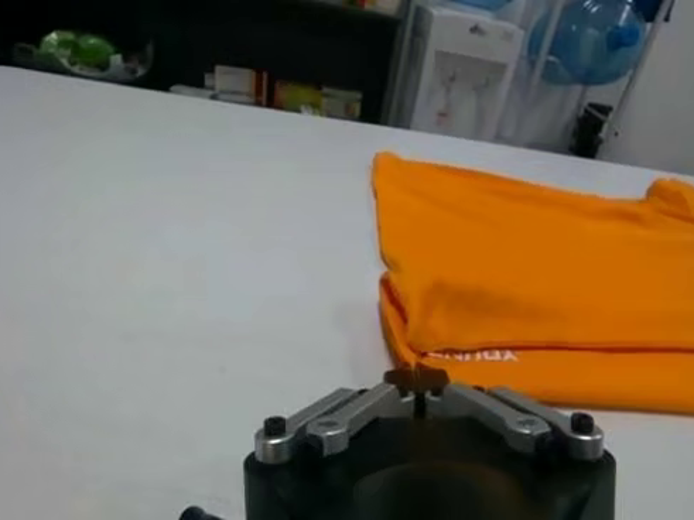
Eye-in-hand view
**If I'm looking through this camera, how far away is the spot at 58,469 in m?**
The spot at 58,469 sits about 0.178 meters away.

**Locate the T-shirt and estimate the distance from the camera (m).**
600,290, 0.317 meters

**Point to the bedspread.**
I'd need a view that shows the bedspread, and this one doesn't.

